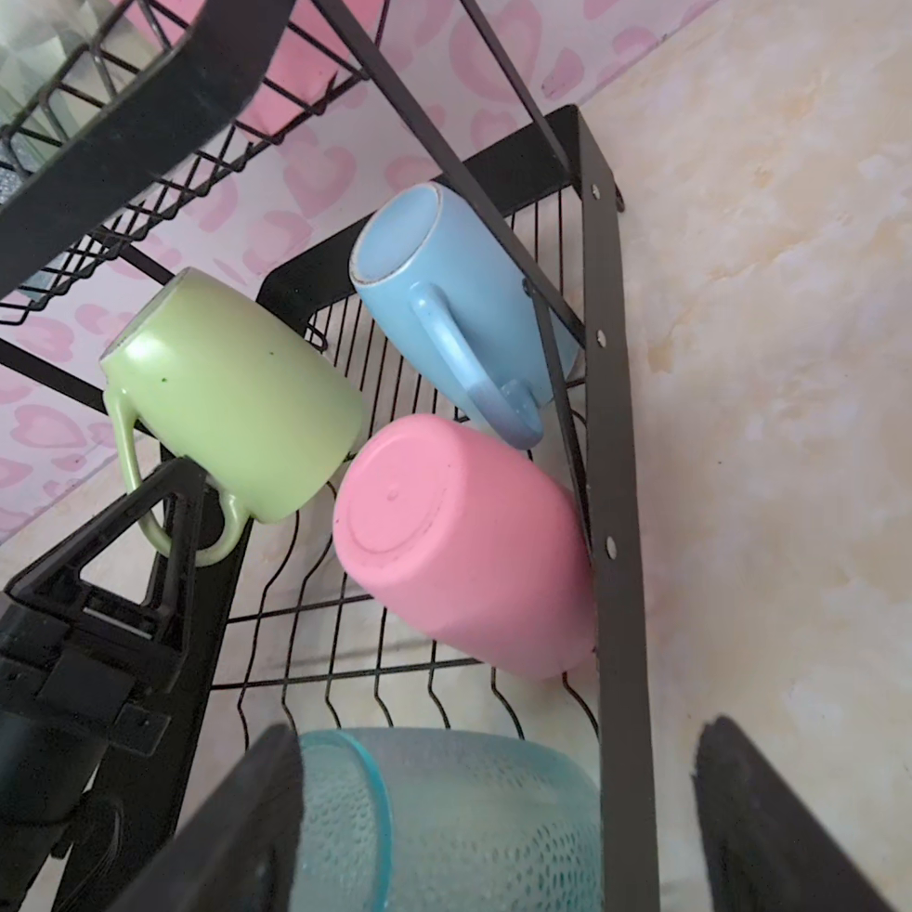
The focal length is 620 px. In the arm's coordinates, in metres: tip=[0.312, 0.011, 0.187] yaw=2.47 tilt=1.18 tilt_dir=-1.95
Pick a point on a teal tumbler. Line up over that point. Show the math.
Teal tumbler: at (454, 835)
Going straight down, the gripper lands at: (789, 831)
Error right in the picture ≈ -0.055 m
Error up in the picture ≈ -0.006 m
Picture right, in the arm's axes = (cos(yaw), sin(yaw)) = (cos(2.47), sin(2.47)) = (-0.783, 0.622)
Picture up, in the arm's axes = (-sin(yaw), cos(yaw)) = (-0.622, -0.783)
Move = error right × picture right + error up × picture up = -0.055 × (-0.783, 0.622) + (-0.006) × (-0.622, -0.783) = (0.047, -0.030) m
New position = tip + move = (0.312, 0.011) + (0.047, -0.030) = (0.359, -0.019) m
Length of the move = √(0.047² + (-0.030)²) = 0.056 m
Lined up before moving (within 0.02 m)? 0.056 ≥ 0.02, so no
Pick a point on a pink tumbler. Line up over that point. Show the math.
Pink tumbler: at (464, 545)
Going straight down, the gripper lands at: (789, 831)
Error right in the picture ≈ -0.052 m
Error up in the picture ≈ 0.067 m
Picture right, in the arm's axes = (cos(yaw), sin(yaw)) = (cos(2.47), sin(2.47)) = (-0.783, 0.622)
Picture up, in the arm's axes = (-sin(yaw), cos(yaw)) = (-0.622, -0.783)
Move = error right × picture right + error up × picture up = -0.052 × (-0.783, 0.622) + 0.067 × (-0.622, -0.783) = (-0.001, -0.085) m
New position = tip + move = (0.312, 0.011) + (-0.001, -0.085) = (0.311, -0.074) m
Length of the move = √((-0.001)² + (-0.085)²) = 0.085 m
Lined up before moving (within 0.02 m)? 0.085 ≥ 0.02, so no
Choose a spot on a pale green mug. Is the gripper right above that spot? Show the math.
Pale green mug: at (241, 411)
Going straight down, the gripper lands at: (789, 831)
Error right in the picture ≈ -0.166 m
Error up in the picture ≈ 0.146 m
Picture right, in the arm's axes = (cos(yaw), sin(yaw)) = (cos(2.47), sin(2.47)) = (-0.783, 0.622)
Picture up, in the arm's axes = (-sin(yaw), cos(yaw)) = (-0.622, -0.783)
Move = error right × picture right + error up × picture up = -0.166 × (-0.783, 0.622) + 0.146 × (-0.622, -0.783) = (0.039, -0.218) m
New position = tip + move = (0.312, 0.011) + (0.039, -0.218) = (0.351, -0.207) m
Length of the move = √(0.039² + (-0.218)²) = 0.221 m
Lined up (within 0.02 m)? 0.221 ≥ 0.02, so no
